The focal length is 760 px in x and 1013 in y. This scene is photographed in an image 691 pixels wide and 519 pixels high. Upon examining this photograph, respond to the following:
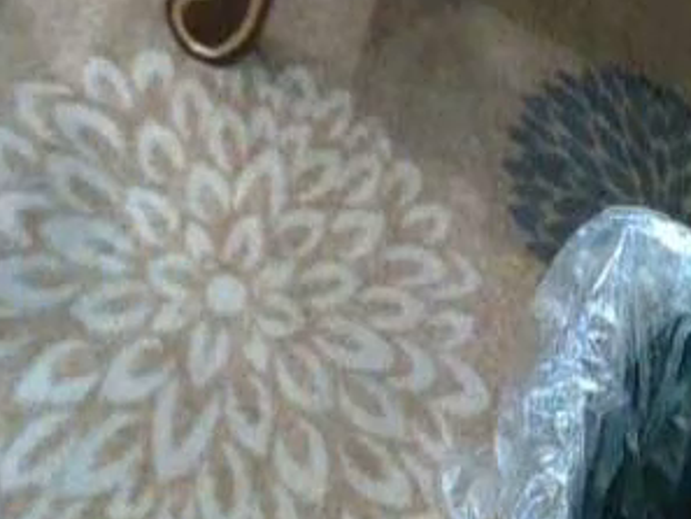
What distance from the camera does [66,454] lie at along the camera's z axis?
0.57 metres

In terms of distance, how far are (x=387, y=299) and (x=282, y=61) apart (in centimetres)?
22.3

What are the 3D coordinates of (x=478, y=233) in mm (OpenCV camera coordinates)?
(132, -20, 739)

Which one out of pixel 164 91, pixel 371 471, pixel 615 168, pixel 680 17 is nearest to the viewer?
pixel 371 471

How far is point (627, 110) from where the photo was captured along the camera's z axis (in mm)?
873

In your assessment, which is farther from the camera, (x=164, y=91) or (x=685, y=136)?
(x=685, y=136)

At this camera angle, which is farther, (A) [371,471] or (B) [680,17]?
(B) [680,17]

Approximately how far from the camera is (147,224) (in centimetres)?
67.0

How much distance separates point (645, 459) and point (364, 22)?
0.69 metres

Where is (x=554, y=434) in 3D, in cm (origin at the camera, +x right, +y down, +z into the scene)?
(4.8, 3.0, 16.5)

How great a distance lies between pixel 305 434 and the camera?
1.989 feet

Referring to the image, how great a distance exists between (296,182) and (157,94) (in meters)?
0.14

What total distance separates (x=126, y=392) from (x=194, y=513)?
88mm

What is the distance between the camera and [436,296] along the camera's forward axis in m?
0.69

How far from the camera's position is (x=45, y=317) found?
0.62 meters

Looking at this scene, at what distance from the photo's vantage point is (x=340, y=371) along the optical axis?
637 mm

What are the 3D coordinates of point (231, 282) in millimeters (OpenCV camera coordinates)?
(-90, 15, 658)

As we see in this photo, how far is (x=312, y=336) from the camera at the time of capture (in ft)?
2.13

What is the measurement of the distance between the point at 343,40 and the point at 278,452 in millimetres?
365

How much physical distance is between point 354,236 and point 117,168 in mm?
201

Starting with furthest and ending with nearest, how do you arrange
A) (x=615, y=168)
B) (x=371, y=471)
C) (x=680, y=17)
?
(x=680, y=17) → (x=615, y=168) → (x=371, y=471)

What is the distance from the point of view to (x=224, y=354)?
627 millimetres

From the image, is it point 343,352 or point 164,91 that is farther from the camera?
point 164,91
